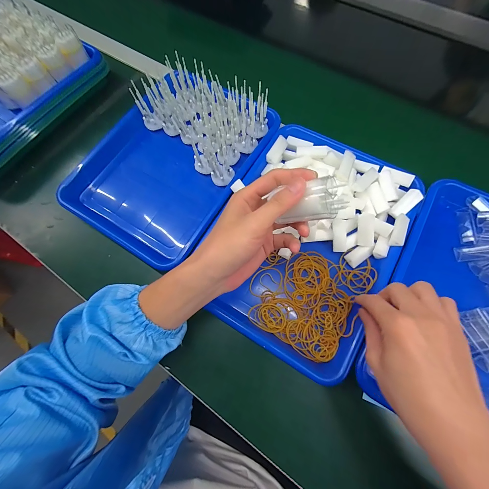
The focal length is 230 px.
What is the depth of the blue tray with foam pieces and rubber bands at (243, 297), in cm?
32.9
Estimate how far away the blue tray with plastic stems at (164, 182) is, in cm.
37.9
